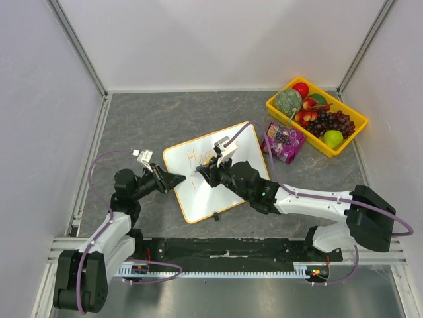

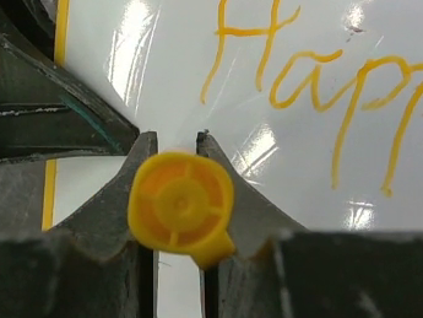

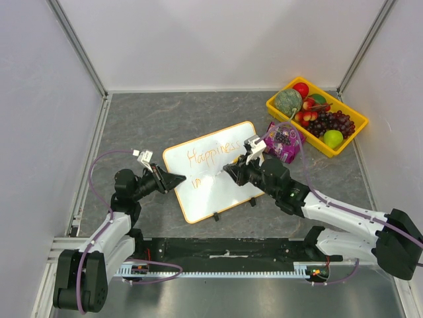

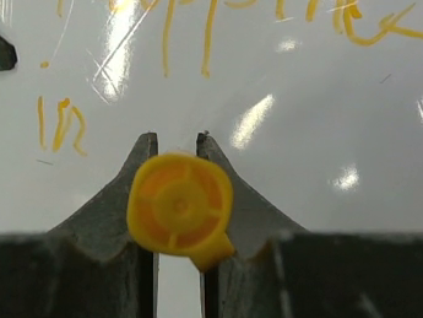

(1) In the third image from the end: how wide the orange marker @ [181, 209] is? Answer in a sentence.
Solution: The physical width of the orange marker @ [181, 209] comes out to 0.7 inches.
